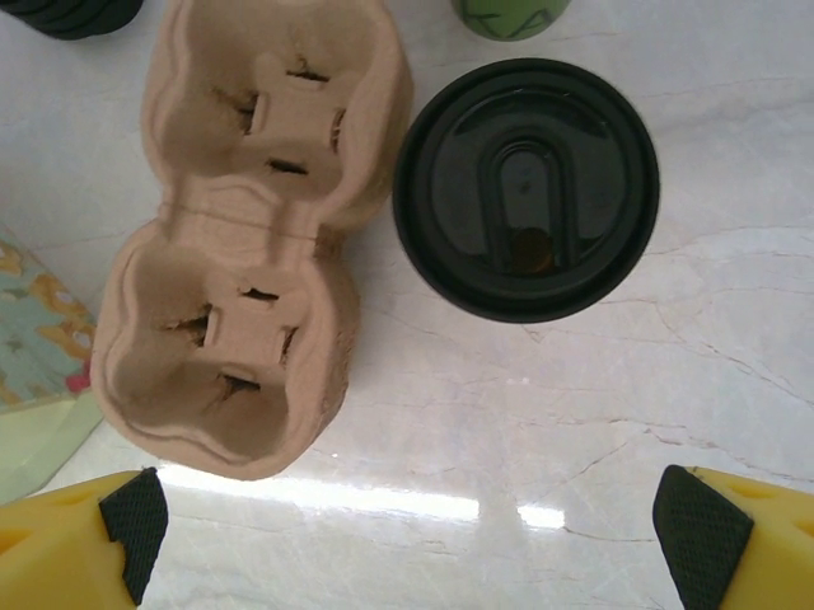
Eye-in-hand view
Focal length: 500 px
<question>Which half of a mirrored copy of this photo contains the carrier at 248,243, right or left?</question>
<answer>right</answer>
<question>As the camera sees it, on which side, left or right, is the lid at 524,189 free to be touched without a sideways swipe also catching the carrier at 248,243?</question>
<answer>right</answer>
